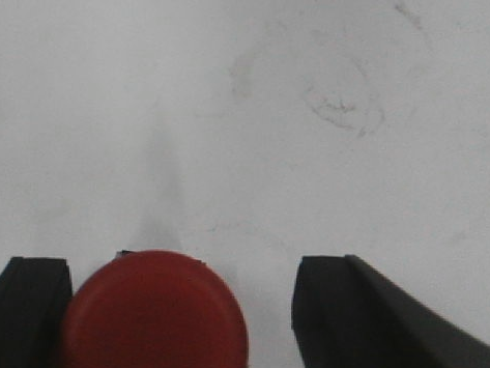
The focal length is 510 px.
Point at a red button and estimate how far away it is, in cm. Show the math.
Location: (153, 339)
Endpoints: (61, 336), (248, 336)
Apparent size = 248 − 61 = 187 px
Physical size ≈ 3.7 cm
Depth = focal length × physical size / apparent size = 510 × 3.7 / 187 = 10.1 cm
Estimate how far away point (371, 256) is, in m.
0.188
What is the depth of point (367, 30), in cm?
20.2
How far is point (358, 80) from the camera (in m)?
0.199
